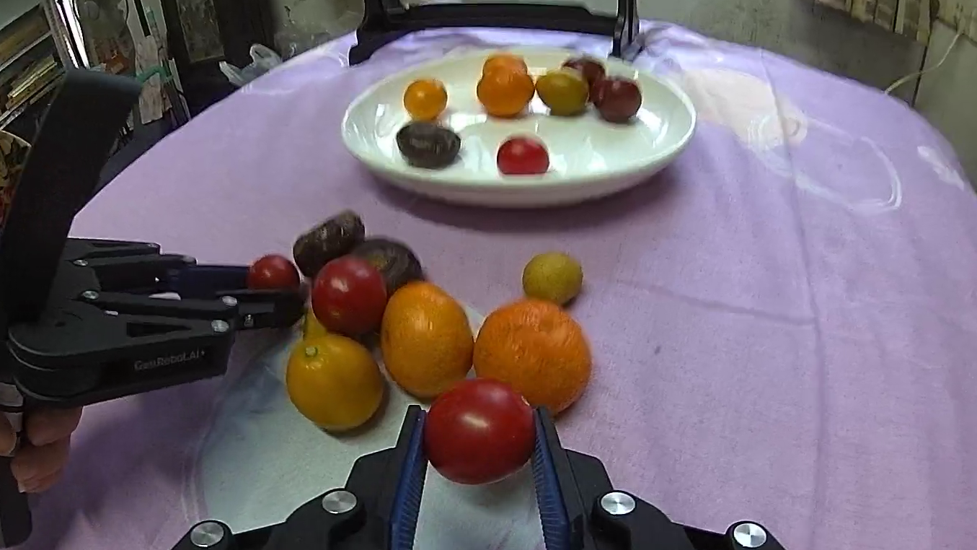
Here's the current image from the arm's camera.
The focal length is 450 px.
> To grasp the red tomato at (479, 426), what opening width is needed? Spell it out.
Twenty-seven millimetres
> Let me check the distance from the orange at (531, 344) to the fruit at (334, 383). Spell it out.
Seventy millimetres
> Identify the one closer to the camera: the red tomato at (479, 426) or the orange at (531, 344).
The red tomato
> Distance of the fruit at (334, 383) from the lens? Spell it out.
One hundred forty-nine millimetres
